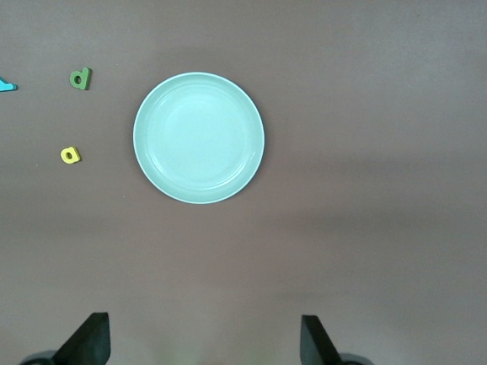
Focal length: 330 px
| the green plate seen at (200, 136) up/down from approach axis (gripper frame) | Up 123 mm |
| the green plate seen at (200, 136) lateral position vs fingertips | Left 32 mm |
